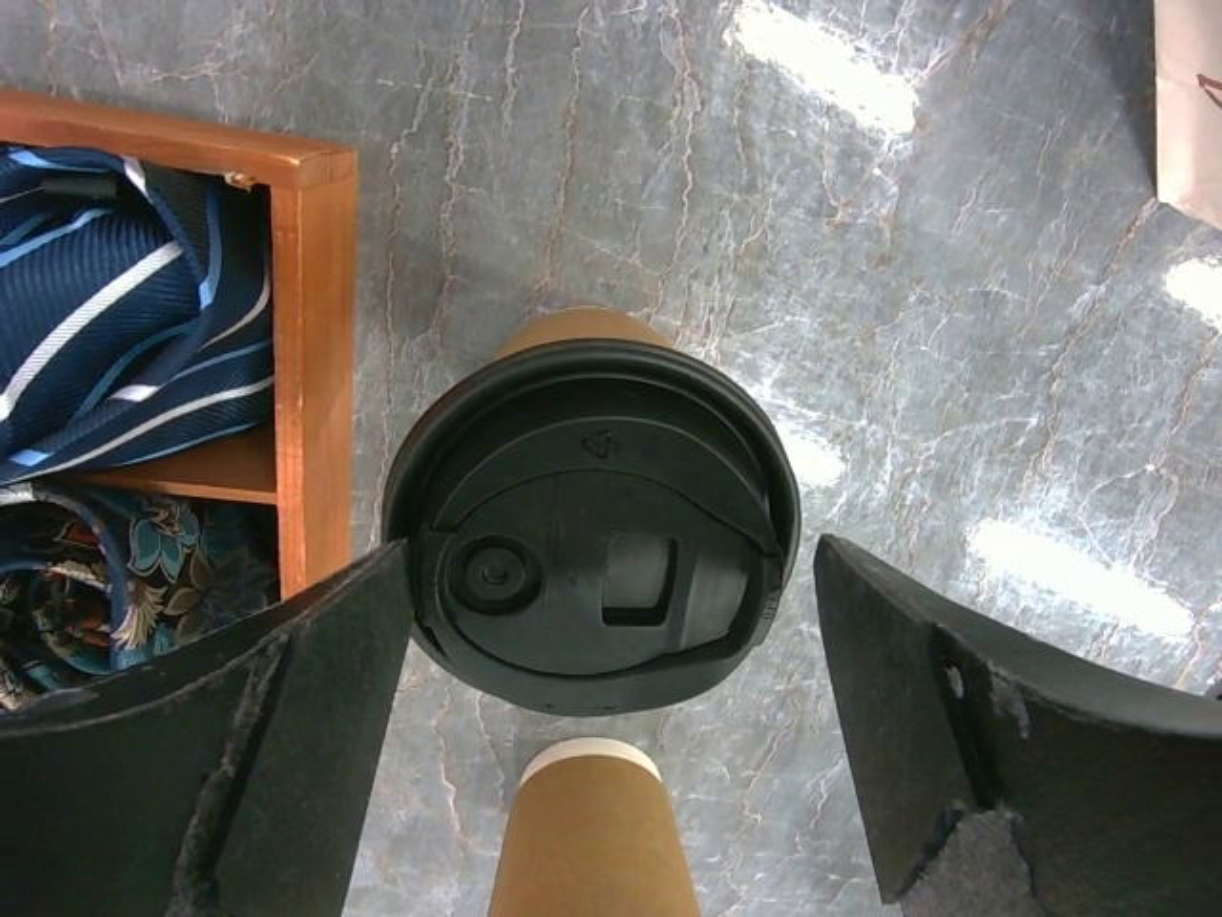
Q1. need width of the black lid
No need to be exact.
A1. 8 cm

Q2. Say the depth of the bag near (1190, 128). No need to be exact.
A2. 22 cm

Q3. Not the pixel distance, the real one: how far is the patterned cloth near (134, 262) from the black lid near (592, 497)? No need to be exact.
A3. 11 cm

